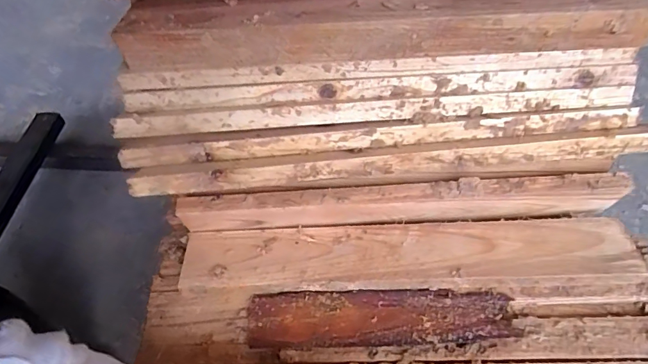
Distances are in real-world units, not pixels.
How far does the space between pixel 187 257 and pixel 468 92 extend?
34.0cm

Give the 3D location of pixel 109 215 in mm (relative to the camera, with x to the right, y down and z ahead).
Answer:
(-513, 79, 1018)

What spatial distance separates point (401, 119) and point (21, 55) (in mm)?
1510

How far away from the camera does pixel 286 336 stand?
1.372ft

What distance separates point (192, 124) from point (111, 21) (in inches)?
50.59

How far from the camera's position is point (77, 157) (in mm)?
1103

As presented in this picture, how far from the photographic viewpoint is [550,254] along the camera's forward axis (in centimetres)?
43.7

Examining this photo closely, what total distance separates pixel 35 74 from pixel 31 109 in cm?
17.0

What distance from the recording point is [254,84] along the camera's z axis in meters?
0.420

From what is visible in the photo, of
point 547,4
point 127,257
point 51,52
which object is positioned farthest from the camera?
point 51,52

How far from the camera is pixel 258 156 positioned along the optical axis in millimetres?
416

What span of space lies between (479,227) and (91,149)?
40.24 inches

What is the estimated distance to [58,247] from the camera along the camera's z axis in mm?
972

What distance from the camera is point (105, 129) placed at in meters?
1.192

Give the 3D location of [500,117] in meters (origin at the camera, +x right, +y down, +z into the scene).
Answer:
(0.167, -0.061, 0.402)

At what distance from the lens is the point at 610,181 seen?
0.434 metres

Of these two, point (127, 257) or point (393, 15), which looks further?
point (127, 257)

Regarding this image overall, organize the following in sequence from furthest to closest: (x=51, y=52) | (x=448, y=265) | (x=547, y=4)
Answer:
(x=51, y=52), (x=448, y=265), (x=547, y=4)

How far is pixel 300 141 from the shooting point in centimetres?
40.8

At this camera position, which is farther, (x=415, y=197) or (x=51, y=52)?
(x=51, y=52)

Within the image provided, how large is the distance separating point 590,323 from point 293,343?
287 mm

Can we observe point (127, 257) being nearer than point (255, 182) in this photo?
No

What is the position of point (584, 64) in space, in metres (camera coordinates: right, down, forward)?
(0.244, -0.110, 0.397)
